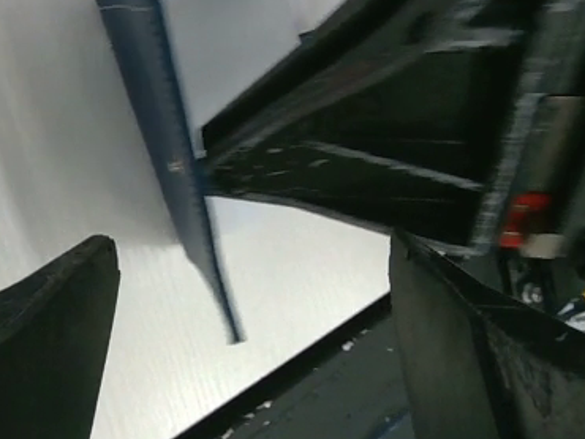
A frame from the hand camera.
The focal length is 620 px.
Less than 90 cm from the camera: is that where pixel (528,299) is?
Yes.
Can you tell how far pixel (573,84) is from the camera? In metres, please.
About 0.133 m.
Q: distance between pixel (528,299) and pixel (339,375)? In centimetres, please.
About 15.6 cm.
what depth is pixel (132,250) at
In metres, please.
About 0.242 m.
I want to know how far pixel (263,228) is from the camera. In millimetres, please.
About 283 mm.
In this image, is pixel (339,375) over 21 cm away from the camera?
Yes.
